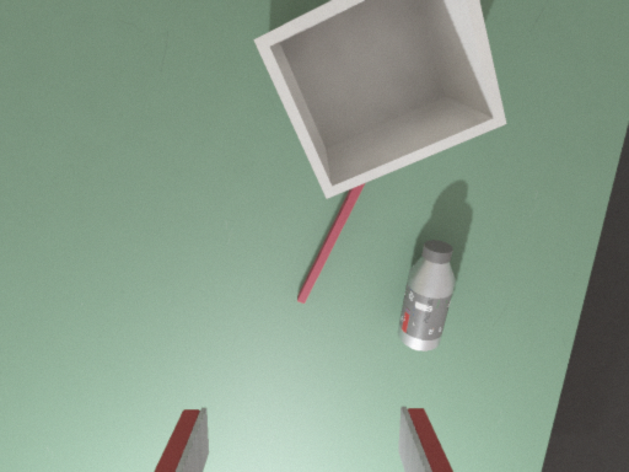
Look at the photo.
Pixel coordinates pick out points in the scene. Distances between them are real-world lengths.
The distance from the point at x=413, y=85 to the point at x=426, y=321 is 247mm.
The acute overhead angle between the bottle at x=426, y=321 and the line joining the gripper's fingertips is 88°.
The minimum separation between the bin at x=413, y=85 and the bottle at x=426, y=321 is 127mm.
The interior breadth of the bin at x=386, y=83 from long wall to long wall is 104mm.
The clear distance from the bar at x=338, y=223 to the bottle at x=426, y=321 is 87mm.
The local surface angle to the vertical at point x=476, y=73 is 0°.
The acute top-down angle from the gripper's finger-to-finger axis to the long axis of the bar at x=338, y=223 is 68°.
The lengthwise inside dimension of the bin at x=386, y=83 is 123mm.
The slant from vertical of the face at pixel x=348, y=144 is 2°.
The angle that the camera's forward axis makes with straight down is 27°.
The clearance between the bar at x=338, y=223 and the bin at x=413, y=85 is 6mm.
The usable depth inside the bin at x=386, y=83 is 109mm.
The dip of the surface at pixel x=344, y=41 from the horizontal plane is 0°.
